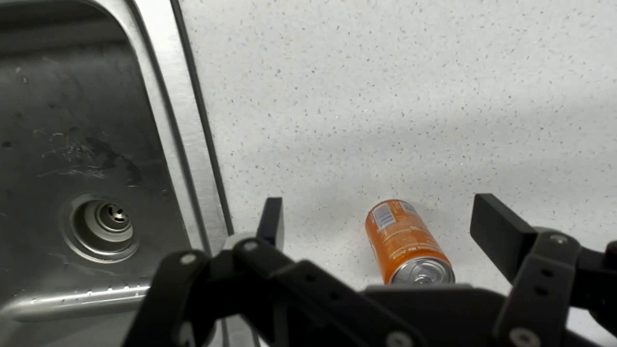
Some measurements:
<question>Estimate the distance from the camera to the spot at pixel [504, 233]. [centimetres]</question>
<answer>Around 13.4cm.</answer>
<question>Tell me the distance between the camera and the spot at pixel [409, 226]. [centimetres]</question>
<answer>The depth is 32.1cm.</answer>
<question>How far away from the viewer does the spot at pixel [396, 213] sit in centimetres?</question>
<answer>Looks like 34.4cm.</answer>
